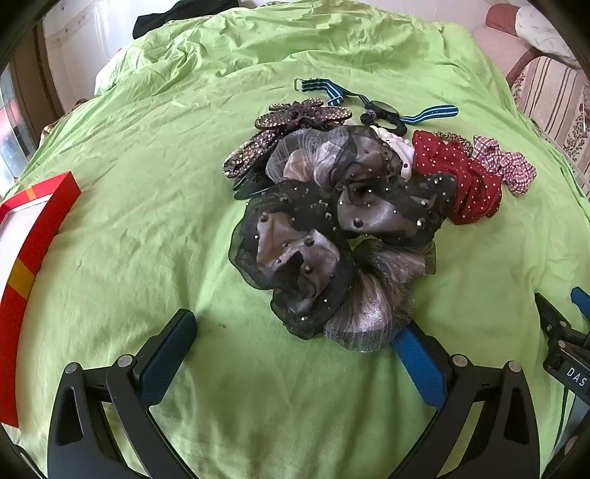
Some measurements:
Range to the point at (292, 150) (m)? -> 0.097 metres
Where along the depth axis is the point at (381, 338), counting from the camera (m)? -> 0.079 metres
What's the camera's distance to the point at (121, 283) (m)? -> 0.103 metres
0.1 metres — is the point at (272, 412) closer than that to the camera? Answer yes or no. -> yes
